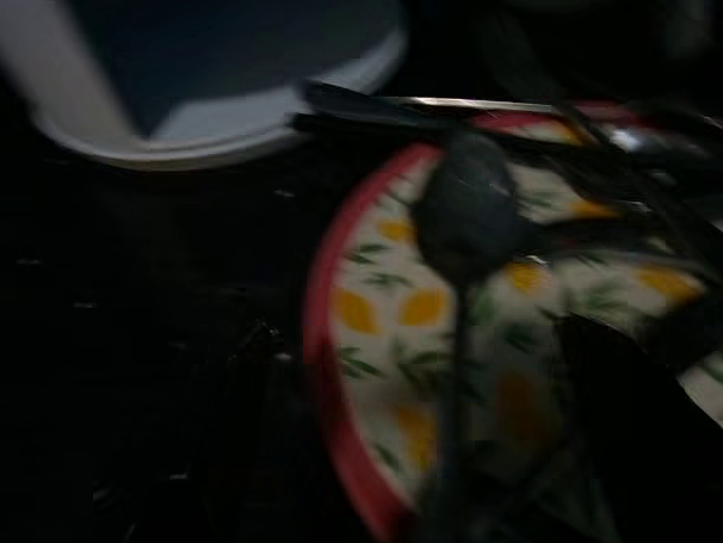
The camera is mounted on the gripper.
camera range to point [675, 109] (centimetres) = 20.5
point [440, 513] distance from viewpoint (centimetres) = 13.0
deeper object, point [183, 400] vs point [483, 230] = point [483, 230]
